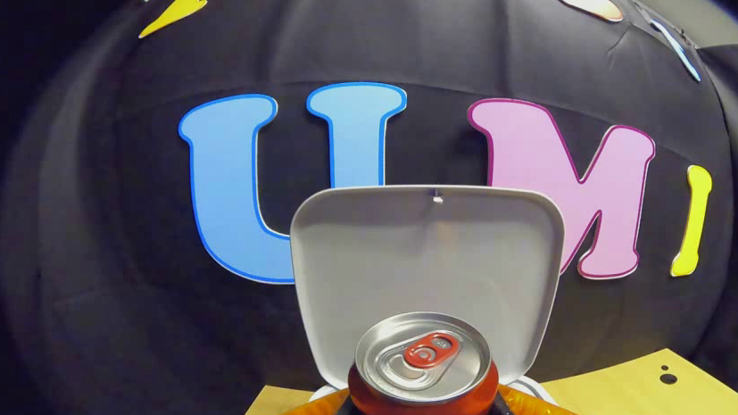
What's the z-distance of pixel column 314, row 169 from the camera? 37.2 cm
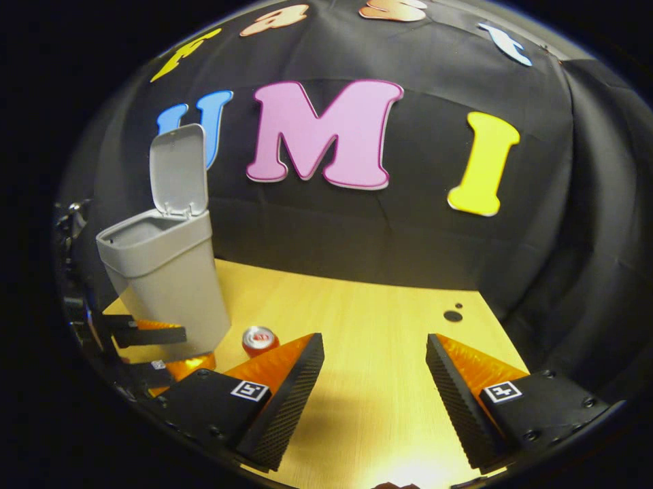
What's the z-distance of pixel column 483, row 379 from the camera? 6.1 cm
